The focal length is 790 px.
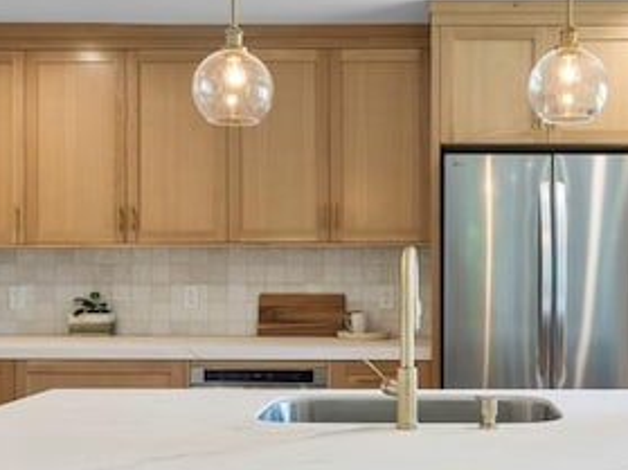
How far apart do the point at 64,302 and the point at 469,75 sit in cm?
235

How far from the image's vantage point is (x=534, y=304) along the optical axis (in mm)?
3101

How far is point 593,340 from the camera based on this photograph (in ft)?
10.1

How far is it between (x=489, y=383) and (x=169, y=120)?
1.96 metres

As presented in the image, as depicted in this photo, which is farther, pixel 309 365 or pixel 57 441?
pixel 309 365

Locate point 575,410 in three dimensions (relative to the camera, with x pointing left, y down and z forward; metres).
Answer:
(-0.62, 0.42, 1.81)

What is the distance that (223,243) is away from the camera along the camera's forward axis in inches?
152

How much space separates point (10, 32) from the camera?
13.1ft

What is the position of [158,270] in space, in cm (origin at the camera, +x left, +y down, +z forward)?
(78, 19, 418)

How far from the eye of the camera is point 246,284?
162 inches

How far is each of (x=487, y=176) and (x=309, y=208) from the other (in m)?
0.95

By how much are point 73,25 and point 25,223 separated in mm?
963

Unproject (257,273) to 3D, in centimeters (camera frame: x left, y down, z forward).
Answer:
(27, 20, 411)

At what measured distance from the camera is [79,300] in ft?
13.8

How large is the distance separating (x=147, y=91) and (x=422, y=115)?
1.31m

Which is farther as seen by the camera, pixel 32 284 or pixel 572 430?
pixel 32 284

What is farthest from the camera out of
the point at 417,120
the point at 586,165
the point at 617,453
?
the point at 417,120

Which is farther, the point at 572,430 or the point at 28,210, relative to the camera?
the point at 28,210

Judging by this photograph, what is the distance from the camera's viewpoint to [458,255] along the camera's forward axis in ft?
10.4

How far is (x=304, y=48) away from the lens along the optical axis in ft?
12.5

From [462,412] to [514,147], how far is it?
1.61 metres

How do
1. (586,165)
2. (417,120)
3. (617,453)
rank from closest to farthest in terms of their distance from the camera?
(617,453) < (586,165) < (417,120)

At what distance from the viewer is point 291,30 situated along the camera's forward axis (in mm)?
3824
